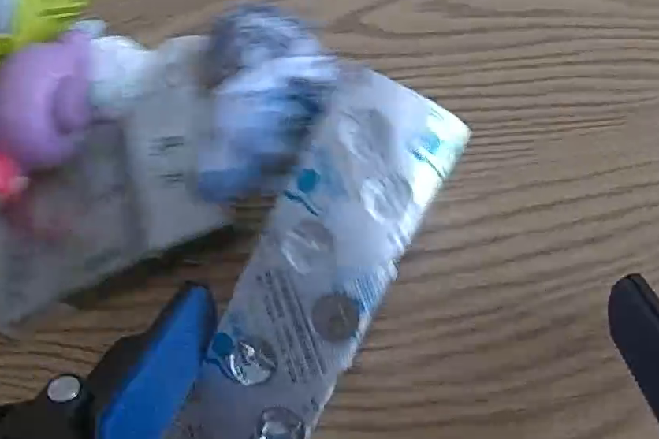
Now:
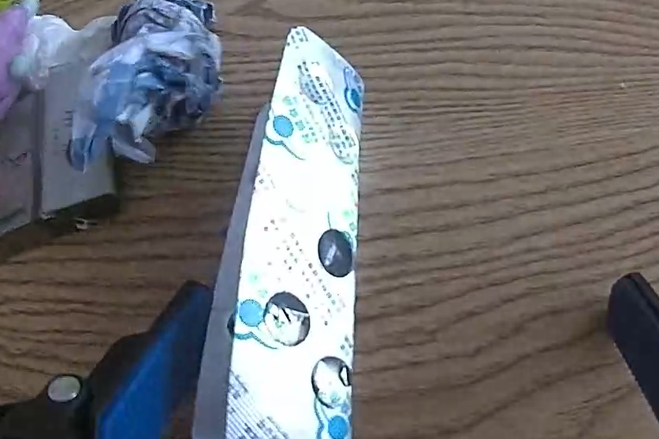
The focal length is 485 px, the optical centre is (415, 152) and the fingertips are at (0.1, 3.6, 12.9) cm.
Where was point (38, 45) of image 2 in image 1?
[115, 70]
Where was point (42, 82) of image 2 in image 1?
[120, 111]
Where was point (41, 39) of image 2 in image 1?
[116, 63]
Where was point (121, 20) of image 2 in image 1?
[218, 42]
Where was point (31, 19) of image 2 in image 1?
[95, 42]
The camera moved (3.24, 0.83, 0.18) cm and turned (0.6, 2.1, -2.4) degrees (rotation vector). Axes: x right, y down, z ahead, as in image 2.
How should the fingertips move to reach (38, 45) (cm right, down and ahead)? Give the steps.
Match in image 1: (115, 70)
Lens distortion: too large to triangulate
Estimated depth ≈ 14.4 cm
Right of the camera ≈ -14.8 cm
Down from the camera ≈ -4.2 cm
From the fingertips = (right, down, depth) - fingertips = (-14.8, -4.2, 14.4) - (0.1, 3.6, 12.9) = (-14.9, -7.8, 1.5) cm
Between the fingers? no
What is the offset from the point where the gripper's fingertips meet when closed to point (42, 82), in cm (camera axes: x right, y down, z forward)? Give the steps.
Match in image 1: (120, 111)
Lens distortion: too large to triangulate
Estimated depth ≈ 13.6 cm
Right of the camera ≈ -13.6 cm
Down from the camera ≈ -2.6 cm
From the fingertips = (right, down, depth) - fingertips = (-13.6, -2.6, 13.6) - (0.1, 3.6, 12.9) = (-13.7, -6.2, 0.7) cm
Between the fingers? no
